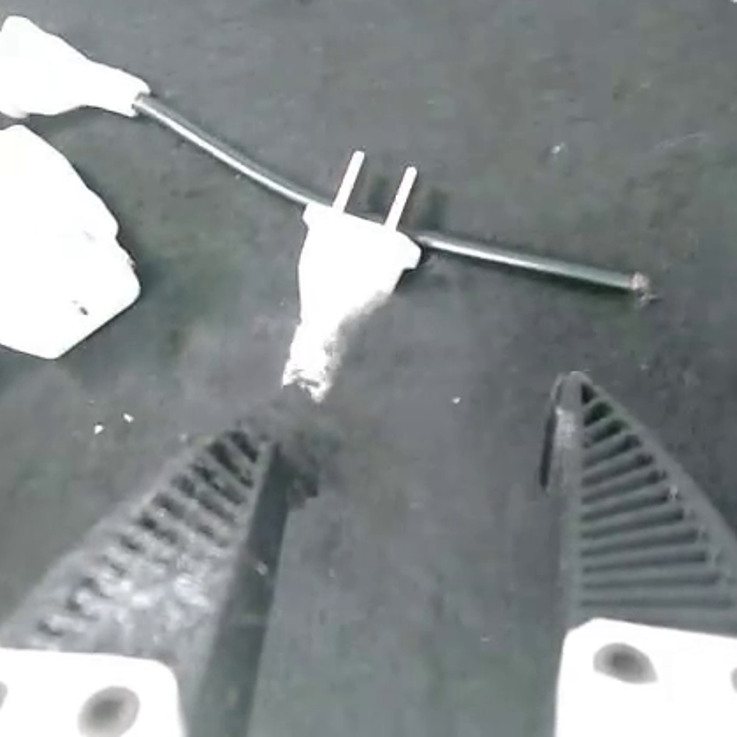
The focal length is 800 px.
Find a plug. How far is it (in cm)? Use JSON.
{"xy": [37, 76], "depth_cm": 20.1}
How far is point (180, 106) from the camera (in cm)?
20.1
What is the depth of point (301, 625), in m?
0.161
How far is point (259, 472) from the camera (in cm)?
11.2
